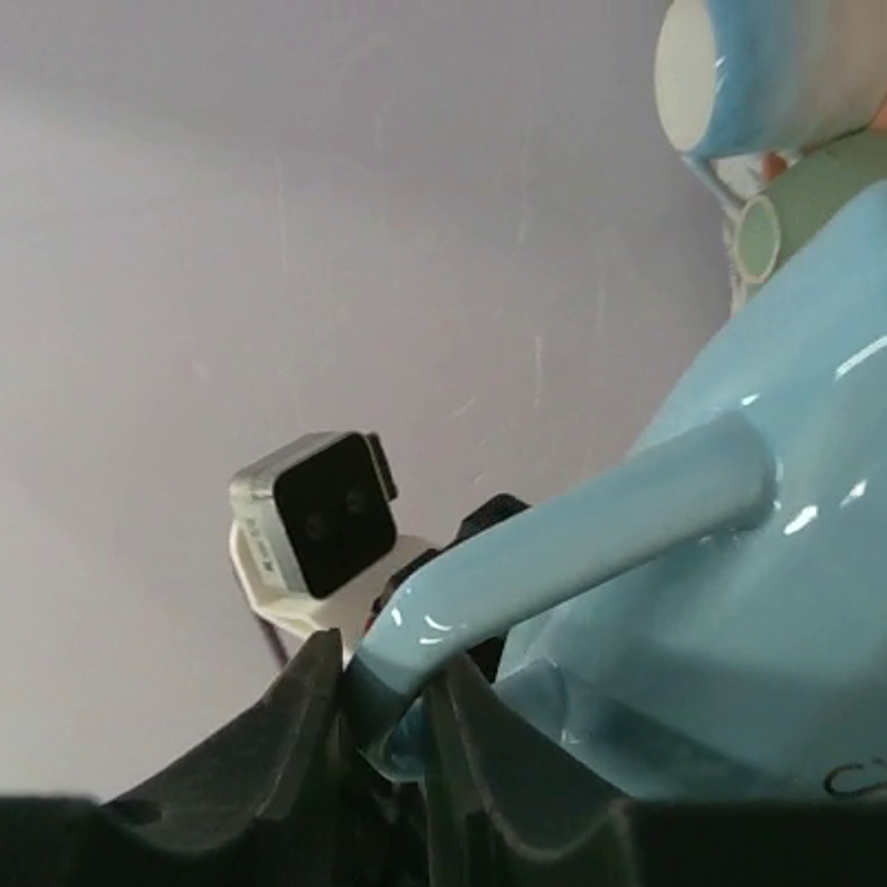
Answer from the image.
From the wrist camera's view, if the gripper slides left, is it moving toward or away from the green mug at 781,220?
away from
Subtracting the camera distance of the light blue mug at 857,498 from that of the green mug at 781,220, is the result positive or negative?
positive
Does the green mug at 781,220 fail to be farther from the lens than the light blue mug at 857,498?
no
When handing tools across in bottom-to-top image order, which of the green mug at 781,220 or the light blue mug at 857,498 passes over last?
the green mug
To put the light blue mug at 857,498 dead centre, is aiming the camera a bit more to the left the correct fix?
no
